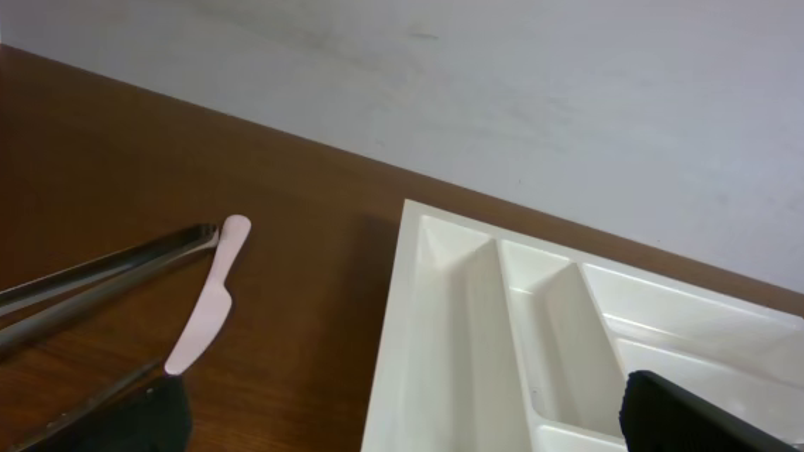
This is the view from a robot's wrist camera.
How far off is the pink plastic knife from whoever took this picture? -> 32.2 cm.
